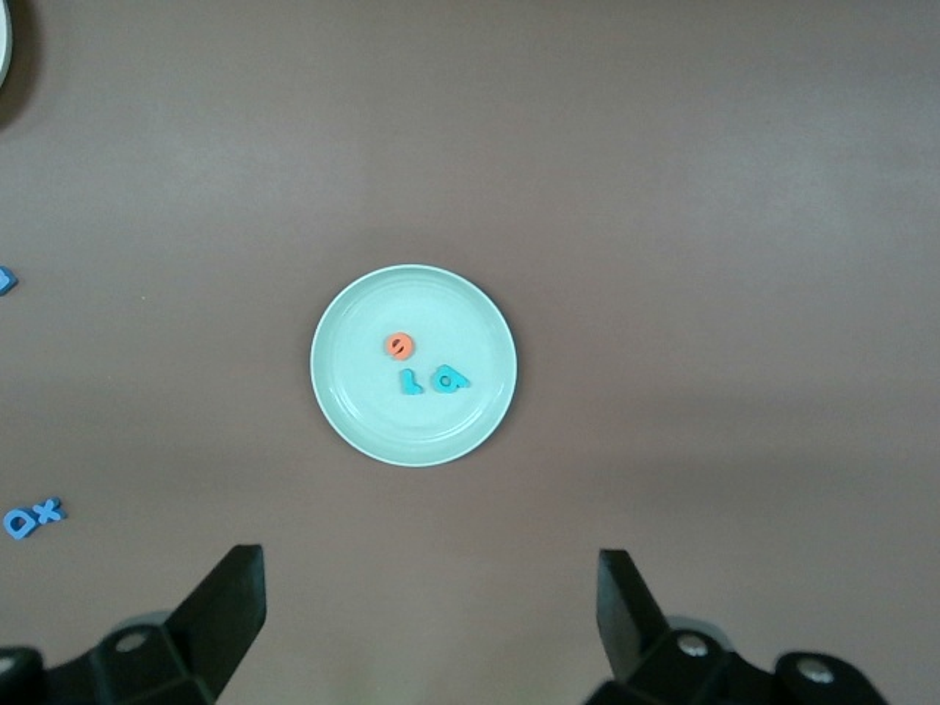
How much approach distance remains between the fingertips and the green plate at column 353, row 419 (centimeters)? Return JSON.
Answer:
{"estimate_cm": 40.3}
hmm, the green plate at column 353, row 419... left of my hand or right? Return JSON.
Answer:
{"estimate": "left"}
